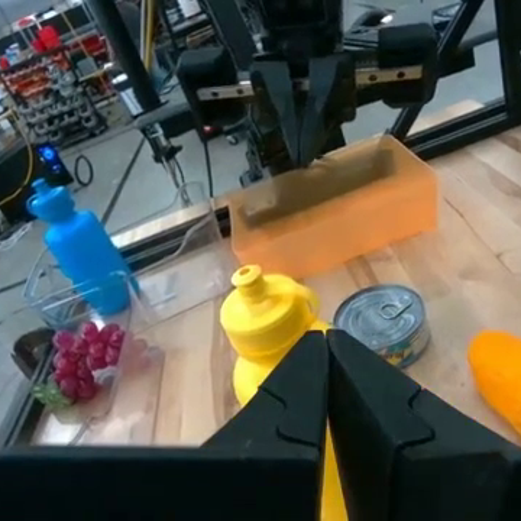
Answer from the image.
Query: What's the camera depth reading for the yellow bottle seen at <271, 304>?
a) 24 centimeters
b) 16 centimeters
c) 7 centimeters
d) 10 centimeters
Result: a
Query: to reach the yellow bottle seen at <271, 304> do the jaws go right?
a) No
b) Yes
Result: a
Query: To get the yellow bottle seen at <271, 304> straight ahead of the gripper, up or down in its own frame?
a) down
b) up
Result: a
